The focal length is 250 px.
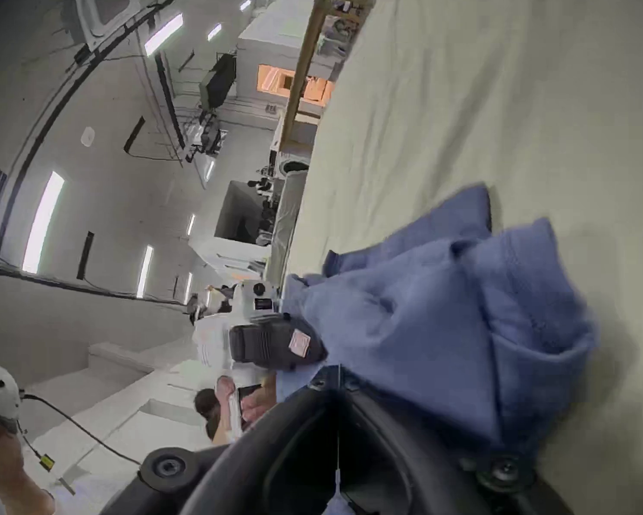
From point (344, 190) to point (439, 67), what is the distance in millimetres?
237

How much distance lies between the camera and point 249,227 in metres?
7.497

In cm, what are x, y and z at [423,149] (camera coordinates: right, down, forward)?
(7.2, -7.8, 15.5)

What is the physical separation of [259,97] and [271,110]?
0.704 meters

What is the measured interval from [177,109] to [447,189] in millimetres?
8809

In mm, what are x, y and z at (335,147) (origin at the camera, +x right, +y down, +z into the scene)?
(31, -266, 556)

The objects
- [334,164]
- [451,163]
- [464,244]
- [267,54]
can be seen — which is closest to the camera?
[464,244]

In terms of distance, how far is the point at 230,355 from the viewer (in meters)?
0.252

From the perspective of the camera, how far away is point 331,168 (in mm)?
541

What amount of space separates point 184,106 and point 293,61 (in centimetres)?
364.9

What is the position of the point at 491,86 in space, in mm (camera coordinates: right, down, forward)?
(88, -93, 87)

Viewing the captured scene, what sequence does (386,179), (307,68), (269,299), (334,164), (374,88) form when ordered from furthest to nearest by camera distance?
(307,68) → (334,164) → (374,88) → (269,299) → (386,179)

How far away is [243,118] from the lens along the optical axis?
7035 mm

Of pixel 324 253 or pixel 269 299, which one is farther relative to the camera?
pixel 324 253

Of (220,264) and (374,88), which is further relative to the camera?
(220,264)

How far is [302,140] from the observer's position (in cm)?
263.9

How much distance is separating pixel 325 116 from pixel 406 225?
3.831 ft

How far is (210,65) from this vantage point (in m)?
5.560

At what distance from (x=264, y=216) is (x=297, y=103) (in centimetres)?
551.8

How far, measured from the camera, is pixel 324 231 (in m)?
0.451

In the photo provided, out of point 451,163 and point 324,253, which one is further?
point 324,253

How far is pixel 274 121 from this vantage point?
7079mm

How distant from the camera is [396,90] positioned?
22.4 cm
